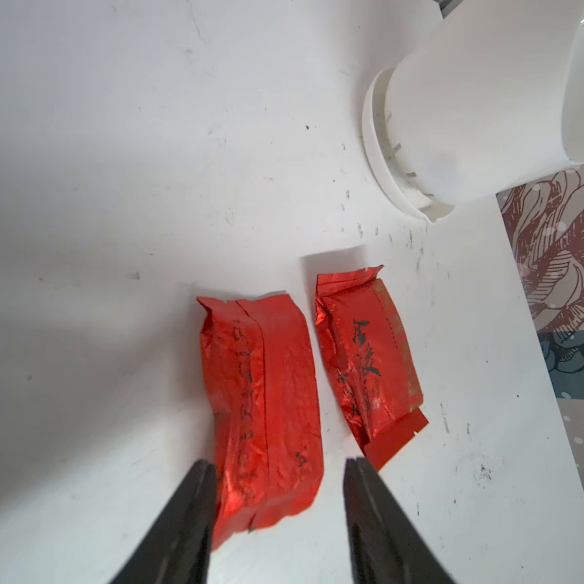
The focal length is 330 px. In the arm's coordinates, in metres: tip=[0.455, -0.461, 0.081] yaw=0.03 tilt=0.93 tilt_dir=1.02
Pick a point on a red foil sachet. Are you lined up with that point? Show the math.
Red foil sachet: at (361, 333)
Where the gripper would land if it went straight down: (229, 451)
Error right in the picture ≈ 0.078 m
Error up in the picture ≈ 0.048 m
Picture right, in the arm's axes = (cos(yaw), sin(yaw)) = (cos(0.03), sin(0.03)) = (1.000, 0.030)
Picture up, in the arm's axes = (-sin(yaw), cos(yaw)) = (-0.030, 1.000)
Move = error right × picture right + error up × picture up = 0.078 × (1.000, 0.030) + 0.048 × (-0.030, 1.000) = (0.077, 0.050) m
Target = tip + move = (0.455, -0.461) + (0.077, 0.050) = (0.532, -0.411) m
Length of the move = √(0.077² + 0.050²) = 0.092 m
Lined up (within 0.02 m)? 0.092 ≥ 0.02, so no
